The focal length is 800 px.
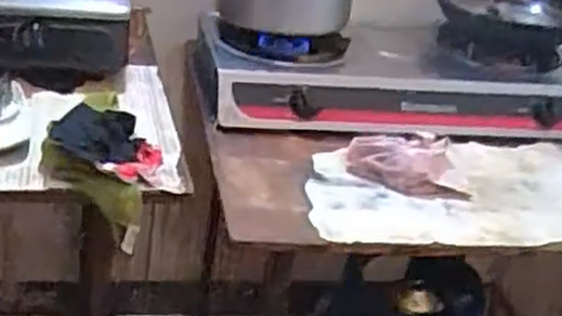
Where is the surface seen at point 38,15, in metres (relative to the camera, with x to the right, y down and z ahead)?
(-0.350, -0.206, 1.131)

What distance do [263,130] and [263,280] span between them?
69.7 centimetres

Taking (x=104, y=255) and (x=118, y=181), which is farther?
(x=104, y=255)

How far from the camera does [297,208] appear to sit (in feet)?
3.471

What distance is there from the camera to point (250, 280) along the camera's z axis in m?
1.883

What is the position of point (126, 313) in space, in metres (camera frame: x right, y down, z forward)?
(-0.374, 0.376, 1.921)

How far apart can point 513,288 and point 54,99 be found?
1.092 meters

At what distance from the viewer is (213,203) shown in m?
1.782

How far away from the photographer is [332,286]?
1809mm

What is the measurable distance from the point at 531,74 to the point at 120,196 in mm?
820

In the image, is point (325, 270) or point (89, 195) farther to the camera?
point (325, 270)

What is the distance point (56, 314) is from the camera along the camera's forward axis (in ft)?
6.222

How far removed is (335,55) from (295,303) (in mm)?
702

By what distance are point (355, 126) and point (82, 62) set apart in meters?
0.447

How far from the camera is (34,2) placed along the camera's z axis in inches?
45.10

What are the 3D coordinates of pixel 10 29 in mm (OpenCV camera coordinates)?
(-394, -187, 1139)

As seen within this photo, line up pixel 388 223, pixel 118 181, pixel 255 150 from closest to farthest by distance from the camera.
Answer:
1. pixel 118 181
2. pixel 388 223
3. pixel 255 150

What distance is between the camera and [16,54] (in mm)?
1158

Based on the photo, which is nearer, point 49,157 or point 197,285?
point 49,157

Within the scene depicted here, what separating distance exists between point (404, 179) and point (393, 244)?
132mm

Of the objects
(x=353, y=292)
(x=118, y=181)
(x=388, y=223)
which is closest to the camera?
(x=118, y=181)

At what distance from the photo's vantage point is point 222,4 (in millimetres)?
1659

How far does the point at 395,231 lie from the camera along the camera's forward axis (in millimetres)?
1077
